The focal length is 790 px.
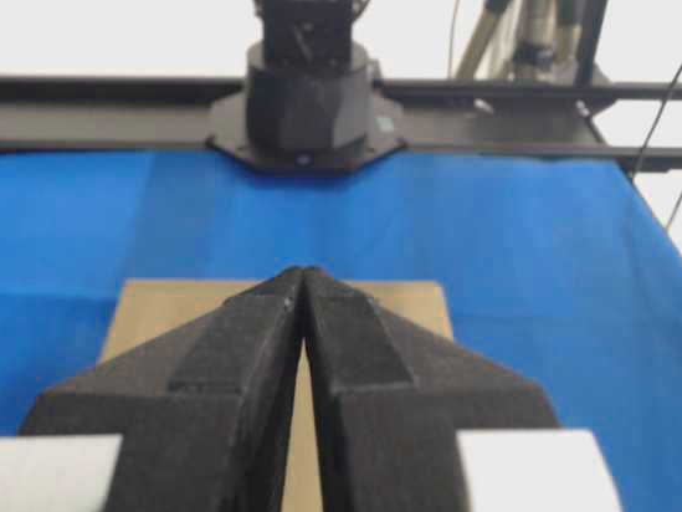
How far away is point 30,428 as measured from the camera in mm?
89

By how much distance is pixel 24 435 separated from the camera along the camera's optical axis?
8.9cm

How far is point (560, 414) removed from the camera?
0.091 m

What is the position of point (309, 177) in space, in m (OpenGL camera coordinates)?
(-0.032, 0.080, -0.805)

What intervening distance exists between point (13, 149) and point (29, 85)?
166mm

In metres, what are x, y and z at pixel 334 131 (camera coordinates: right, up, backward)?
(-0.006, 0.128, -0.807)

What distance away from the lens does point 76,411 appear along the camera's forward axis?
0.314 ft

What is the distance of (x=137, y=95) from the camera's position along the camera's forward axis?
983 mm

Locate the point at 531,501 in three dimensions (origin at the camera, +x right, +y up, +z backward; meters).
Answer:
(0.022, -0.029, -0.094)

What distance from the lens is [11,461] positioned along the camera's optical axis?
0.088m

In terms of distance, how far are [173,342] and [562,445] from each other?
0.068 m

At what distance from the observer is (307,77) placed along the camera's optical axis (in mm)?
770

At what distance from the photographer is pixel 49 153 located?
0.851 m

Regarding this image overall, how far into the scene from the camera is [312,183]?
0.795m

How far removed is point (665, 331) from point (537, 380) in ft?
1.744

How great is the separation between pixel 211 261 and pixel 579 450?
0.584 m
